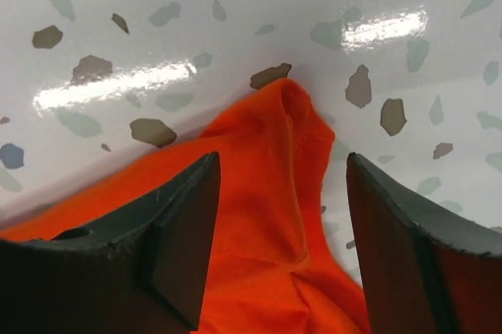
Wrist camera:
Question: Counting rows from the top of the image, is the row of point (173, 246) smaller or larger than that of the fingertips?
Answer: larger

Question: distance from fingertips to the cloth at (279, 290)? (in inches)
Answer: 4.3

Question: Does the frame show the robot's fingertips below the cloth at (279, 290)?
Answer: no

